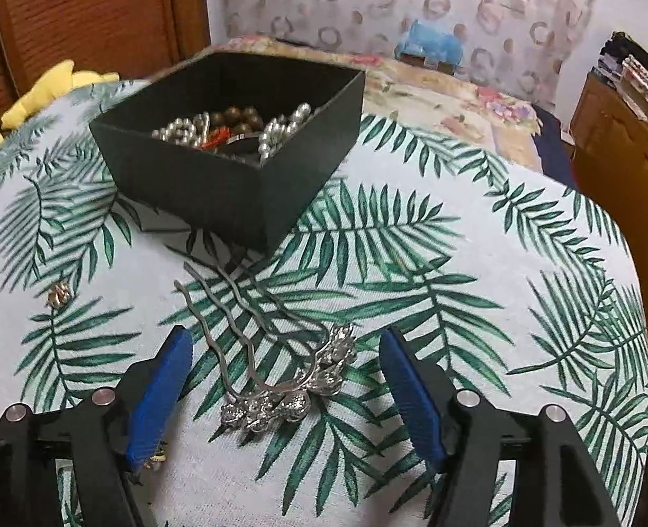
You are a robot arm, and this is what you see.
- Please give distance of the spot at pixel (71, 277) from the silver hair comb at (295, 404). Answer in cm. No need to be exact.
- 14 centimeters
- Less than 10 centimeters from the camera: is that where the pendant at (60, 295) is?
- No
- How long would a straight line from the pendant at (60, 295) to the spot at pixel (120, 69) be? Answer in cm. No need to be exact.
- 115 centimeters
- what is distance between the spot at pixel (281, 289) and the spot at pixel (441, 283)
Answer in cm. No need to be exact.
- 8 centimeters
- From the camera, how far is the spot at pixel (120, 69)? Answer in cm. No need to be exact.
- 84 centimeters
- So how far away from us is the silver hair comb at (295, 404) in this picture? Answer in cm. No need to be exact.
- 11 centimeters
- Is it the spot at pixel (56, 178) or the spot at pixel (450, 364) that's farther from the camera?
- The spot at pixel (56, 178)
